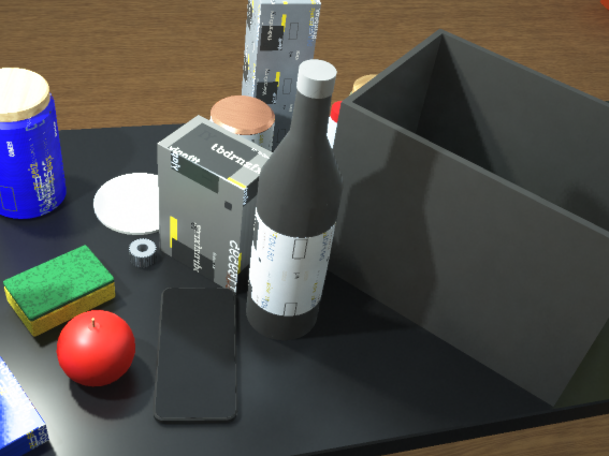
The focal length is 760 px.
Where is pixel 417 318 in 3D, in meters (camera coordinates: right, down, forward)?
(0.121, 0.097, 0.810)

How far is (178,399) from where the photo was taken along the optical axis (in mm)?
706

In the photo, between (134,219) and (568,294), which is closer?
(568,294)

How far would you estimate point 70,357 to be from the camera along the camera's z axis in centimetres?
67.7

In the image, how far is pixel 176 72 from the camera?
97.18 inches

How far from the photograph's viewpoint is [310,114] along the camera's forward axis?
24.02 inches

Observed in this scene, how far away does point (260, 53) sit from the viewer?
35.00 inches

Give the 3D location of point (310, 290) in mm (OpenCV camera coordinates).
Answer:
(6, 61, 735)

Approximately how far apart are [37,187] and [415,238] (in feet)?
1.355

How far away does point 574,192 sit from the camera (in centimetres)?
83.8

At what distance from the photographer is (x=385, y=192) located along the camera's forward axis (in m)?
0.741

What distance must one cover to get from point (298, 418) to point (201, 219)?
0.727ft

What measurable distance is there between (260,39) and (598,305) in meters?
0.474

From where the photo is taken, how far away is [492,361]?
77.6 cm

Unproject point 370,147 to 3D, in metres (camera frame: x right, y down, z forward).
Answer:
(0.063, -0.077, 0.721)

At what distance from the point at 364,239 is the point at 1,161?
38.8 centimetres

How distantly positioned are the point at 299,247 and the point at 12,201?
35.1 cm

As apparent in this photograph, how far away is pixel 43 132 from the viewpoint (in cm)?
79.4

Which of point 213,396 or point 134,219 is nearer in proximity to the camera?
point 213,396

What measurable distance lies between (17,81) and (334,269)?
15.46 inches
